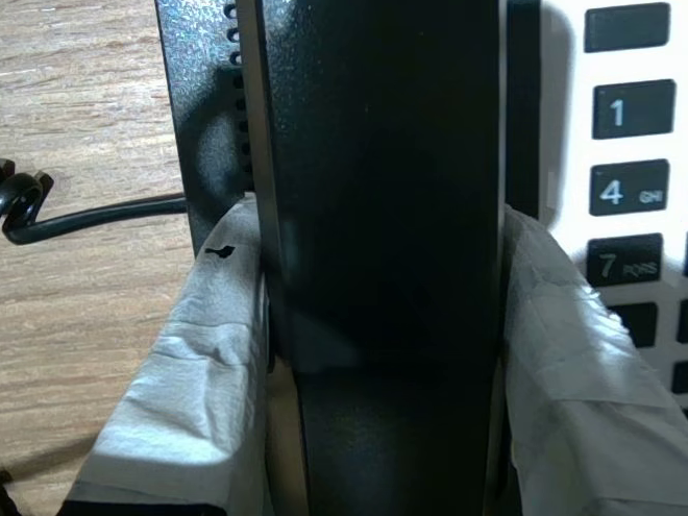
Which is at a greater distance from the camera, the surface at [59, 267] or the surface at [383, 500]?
surface at [59, 267]
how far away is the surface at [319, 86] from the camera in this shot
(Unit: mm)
103
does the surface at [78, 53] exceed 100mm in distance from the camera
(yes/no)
Yes
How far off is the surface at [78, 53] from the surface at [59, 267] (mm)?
60
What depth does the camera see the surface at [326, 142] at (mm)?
107
